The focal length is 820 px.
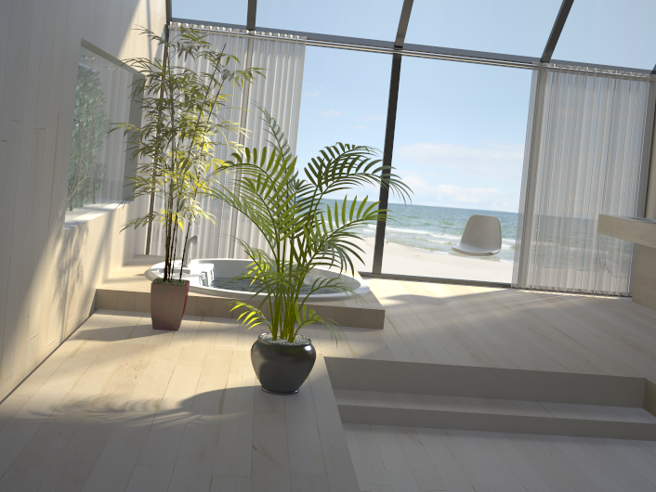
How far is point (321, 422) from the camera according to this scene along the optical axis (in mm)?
3453

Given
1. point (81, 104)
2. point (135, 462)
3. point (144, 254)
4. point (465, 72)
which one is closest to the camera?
point (135, 462)

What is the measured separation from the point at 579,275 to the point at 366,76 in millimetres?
10751

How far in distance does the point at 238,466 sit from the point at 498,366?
2151 millimetres

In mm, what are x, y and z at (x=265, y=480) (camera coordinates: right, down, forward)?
(-206, 774, 2830)

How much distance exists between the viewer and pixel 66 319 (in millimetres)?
4459

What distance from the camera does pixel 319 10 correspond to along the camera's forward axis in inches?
678

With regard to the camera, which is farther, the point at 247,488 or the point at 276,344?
the point at 276,344

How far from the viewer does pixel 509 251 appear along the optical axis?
58.0 ft

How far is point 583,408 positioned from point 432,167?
43.8 feet

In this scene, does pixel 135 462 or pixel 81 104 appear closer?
pixel 135 462

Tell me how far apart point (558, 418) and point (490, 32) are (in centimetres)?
1417

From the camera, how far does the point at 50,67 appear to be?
3567 mm

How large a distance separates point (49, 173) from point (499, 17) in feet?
49.3

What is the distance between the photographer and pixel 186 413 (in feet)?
11.2

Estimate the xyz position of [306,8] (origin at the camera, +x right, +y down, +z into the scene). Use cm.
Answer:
(-47, -506, 1719)

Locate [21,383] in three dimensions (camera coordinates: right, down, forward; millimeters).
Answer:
(-1301, 581, 3619)

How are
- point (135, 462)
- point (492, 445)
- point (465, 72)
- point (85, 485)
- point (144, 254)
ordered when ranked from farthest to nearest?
1. point (465, 72)
2. point (144, 254)
3. point (492, 445)
4. point (135, 462)
5. point (85, 485)

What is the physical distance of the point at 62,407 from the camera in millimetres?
3374

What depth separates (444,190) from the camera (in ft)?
58.1

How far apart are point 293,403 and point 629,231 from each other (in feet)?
13.7

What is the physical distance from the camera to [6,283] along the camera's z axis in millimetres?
3299
